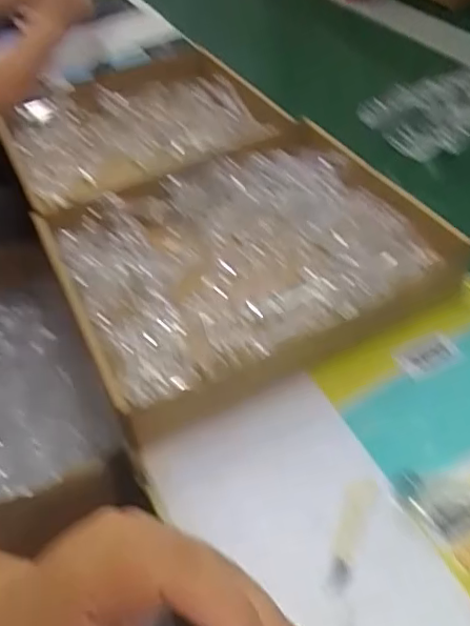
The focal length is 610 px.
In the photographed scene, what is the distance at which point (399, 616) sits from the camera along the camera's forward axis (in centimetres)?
37.3

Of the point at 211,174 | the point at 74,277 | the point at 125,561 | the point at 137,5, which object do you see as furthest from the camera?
the point at 137,5

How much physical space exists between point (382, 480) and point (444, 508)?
4.2cm

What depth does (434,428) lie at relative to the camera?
454 mm

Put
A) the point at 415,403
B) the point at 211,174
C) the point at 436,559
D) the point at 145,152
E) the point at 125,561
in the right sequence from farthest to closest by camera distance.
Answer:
the point at 145,152 > the point at 211,174 > the point at 415,403 > the point at 436,559 > the point at 125,561

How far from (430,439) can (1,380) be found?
543 millimetres

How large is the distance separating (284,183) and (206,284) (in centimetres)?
13.8

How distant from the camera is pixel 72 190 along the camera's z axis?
0.694 m

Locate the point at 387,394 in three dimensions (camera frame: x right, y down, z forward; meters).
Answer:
(0.120, 0.063, 0.482)

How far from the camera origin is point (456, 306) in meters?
0.503

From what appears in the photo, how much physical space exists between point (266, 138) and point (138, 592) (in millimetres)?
557

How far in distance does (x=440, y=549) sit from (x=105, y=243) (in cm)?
39.7

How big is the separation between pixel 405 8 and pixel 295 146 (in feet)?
1.830

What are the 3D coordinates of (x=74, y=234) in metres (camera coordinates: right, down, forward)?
(-0.161, -0.079, 0.605)

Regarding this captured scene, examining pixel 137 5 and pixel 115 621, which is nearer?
pixel 115 621

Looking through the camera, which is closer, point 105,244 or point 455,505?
point 455,505

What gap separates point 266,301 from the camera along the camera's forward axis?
1.696ft

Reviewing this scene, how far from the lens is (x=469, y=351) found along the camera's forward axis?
0.489 metres

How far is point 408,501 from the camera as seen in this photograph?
0.411 m

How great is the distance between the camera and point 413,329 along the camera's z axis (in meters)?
0.504

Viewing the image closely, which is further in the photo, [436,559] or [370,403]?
[370,403]

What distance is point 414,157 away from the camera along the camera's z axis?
2.319ft

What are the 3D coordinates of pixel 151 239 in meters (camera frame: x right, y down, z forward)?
(-0.084, -0.075, 0.611)
